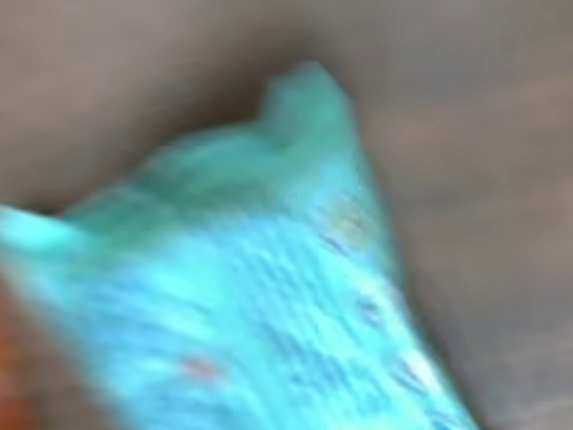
depth reading for the point at [415, 147] = 19.9cm
the point at [245, 104] z distance from camera = 19.8cm
measured depth of the point at [508, 309] = 20.8cm
distance camera to the point at [518, 322] = 20.9cm
the point at [561, 19] camera distance = 19.2cm
